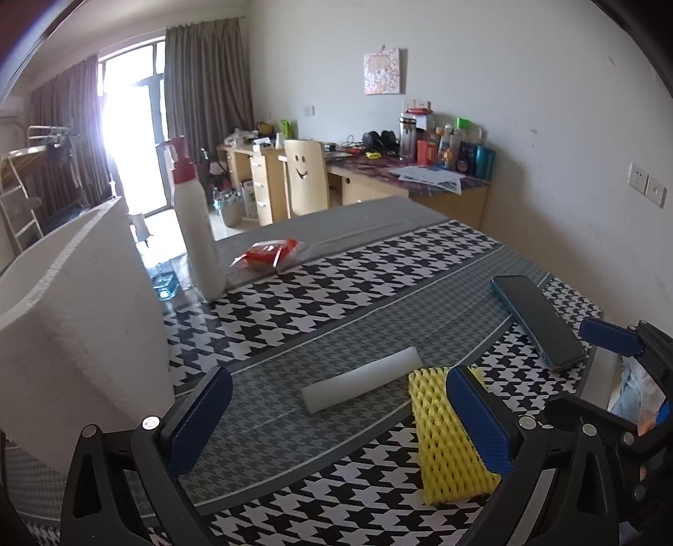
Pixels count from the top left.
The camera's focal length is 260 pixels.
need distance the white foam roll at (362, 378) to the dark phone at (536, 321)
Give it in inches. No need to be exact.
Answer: 9 in.
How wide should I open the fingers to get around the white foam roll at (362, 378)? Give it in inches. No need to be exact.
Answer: 1 in.
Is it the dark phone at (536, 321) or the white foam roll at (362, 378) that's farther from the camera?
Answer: The dark phone.
